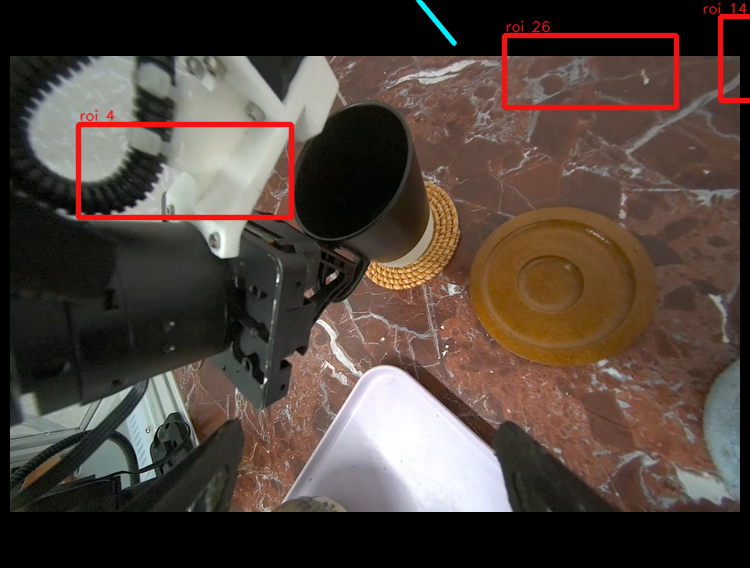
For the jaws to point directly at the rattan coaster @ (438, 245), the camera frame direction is up.
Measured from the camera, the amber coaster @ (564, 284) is 0.19 metres away.
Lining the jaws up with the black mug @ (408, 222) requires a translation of 0.03 metres right and 0.05 metres up.
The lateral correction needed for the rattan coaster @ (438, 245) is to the right.
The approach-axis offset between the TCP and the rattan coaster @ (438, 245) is 0.16 metres.
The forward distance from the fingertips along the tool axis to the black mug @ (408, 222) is 0.11 metres.
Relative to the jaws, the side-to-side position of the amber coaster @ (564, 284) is 0.15 metres right.
